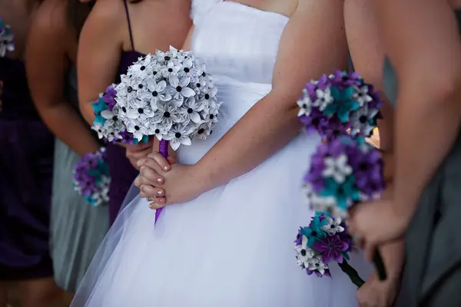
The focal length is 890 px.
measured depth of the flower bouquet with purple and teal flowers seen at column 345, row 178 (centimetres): 148
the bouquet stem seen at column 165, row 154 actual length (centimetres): 18
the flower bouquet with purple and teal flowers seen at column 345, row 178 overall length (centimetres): 25
